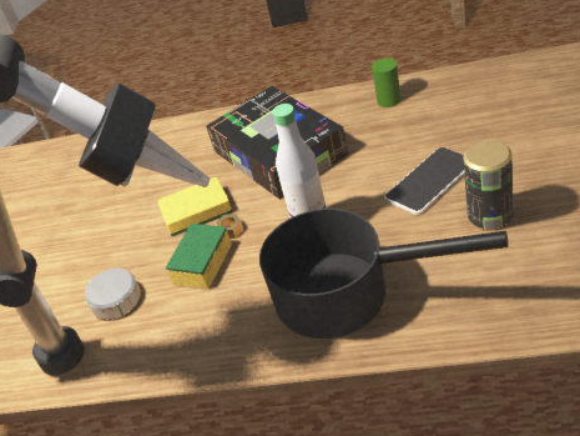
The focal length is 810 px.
depth to pixel (271, 134): 5 feet
sensor-to-phone at (428, 181) distance: 4 feet
distant one of the box at (258, 138), pixel (474, 189): The box at (258, 138)
depth reading for the pot at (334, 262): 4 feet
pixel (484, 220) depth value: 4 feet
the sponge at (195, 206) camera distance: 4 feet
